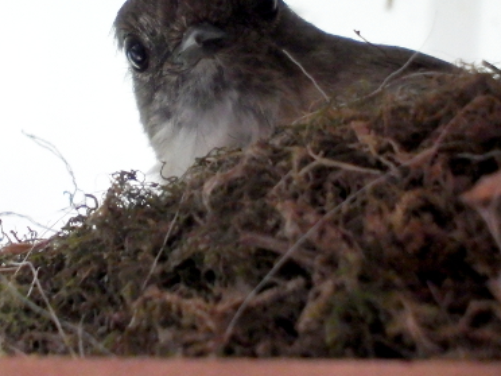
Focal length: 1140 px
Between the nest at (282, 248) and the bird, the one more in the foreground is the nest.
